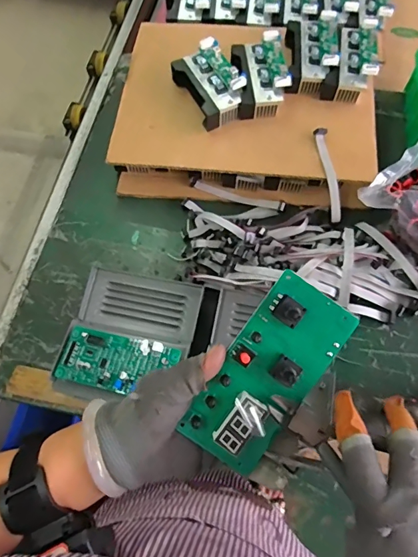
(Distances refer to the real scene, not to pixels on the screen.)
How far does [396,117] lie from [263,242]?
0.37 metres

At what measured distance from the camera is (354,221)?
0.64 m

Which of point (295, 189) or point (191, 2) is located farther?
point (191, 2)

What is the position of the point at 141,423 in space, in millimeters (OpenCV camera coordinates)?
(-45, 96, 278)

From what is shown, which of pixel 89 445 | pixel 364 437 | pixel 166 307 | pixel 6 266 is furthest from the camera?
pixel 6 266

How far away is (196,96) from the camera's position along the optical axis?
2.072 feet

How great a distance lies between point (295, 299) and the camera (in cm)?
29.1

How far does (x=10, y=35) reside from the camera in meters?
1.00

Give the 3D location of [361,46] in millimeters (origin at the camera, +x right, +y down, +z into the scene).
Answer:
(236, -360, 646)

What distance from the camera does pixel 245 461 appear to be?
299 millimetres

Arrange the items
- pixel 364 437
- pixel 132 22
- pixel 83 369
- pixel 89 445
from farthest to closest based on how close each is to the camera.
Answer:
pixel 132 22 → pixel 83 369 → pixel 89 445 → pixel 364 437

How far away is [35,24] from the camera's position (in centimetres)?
100.7

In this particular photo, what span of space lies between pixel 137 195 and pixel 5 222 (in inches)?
8.46

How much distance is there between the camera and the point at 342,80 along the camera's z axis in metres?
0.63

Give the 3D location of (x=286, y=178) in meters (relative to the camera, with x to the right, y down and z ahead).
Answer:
(0.119, -0.153, 0.640)

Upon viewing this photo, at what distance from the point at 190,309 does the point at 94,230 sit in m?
0.22

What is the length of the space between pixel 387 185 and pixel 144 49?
0.47 m

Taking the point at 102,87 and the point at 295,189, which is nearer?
the point at 295,189

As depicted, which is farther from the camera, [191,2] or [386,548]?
[191,2]

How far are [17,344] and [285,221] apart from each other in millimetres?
428

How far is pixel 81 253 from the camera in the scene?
0.64 m

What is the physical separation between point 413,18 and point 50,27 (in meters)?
0.83

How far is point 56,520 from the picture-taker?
294 millimetres
